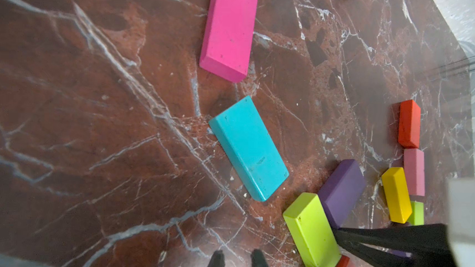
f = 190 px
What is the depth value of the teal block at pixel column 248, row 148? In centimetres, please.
Somewhere near 11.8 centimetres.
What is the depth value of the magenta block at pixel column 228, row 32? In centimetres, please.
Somewhere near 11.5 centimetres.
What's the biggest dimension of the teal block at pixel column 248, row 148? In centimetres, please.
Around 6.0 centimetres long.
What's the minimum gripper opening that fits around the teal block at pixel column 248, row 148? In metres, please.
My estimate is 0.031 metres.
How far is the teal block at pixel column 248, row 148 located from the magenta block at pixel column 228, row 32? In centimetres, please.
~6.9 centimetres
